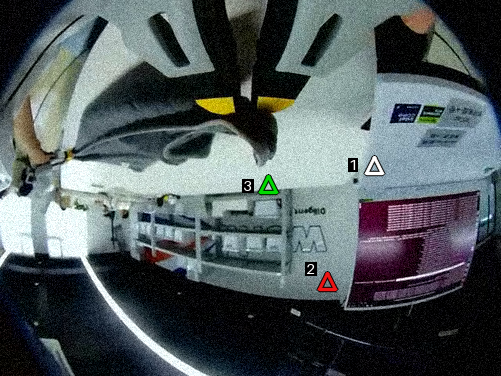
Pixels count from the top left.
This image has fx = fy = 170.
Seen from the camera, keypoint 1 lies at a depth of 0.14 m.
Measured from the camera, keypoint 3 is 0.99 m away.
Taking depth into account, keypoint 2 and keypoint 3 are 2.41 m apart.
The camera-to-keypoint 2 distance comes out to 2.27 m.
